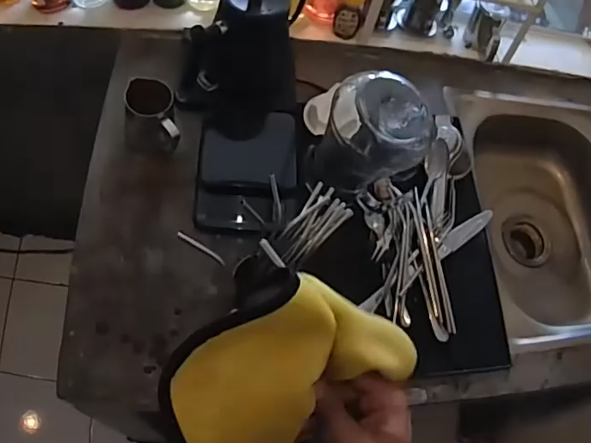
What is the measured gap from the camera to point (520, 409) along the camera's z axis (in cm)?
128.4

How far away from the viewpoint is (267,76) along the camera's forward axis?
2.568 feet

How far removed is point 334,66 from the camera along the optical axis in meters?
0.869

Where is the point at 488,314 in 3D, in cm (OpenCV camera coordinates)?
(27.5, 13.9, 71.5)

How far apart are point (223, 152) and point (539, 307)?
0.620 metres

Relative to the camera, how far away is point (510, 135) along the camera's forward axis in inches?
39.20

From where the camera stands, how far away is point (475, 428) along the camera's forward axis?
55.15 inches

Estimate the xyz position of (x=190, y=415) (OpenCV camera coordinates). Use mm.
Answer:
(-68, 130, 328)

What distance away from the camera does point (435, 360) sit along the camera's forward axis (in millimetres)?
675

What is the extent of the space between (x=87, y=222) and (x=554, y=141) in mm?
894

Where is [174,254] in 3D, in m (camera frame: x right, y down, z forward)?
(-0.159, 0.045, 0.687)

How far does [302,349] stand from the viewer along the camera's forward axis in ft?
1.115

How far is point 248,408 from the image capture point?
335mm

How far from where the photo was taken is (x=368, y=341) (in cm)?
35.8
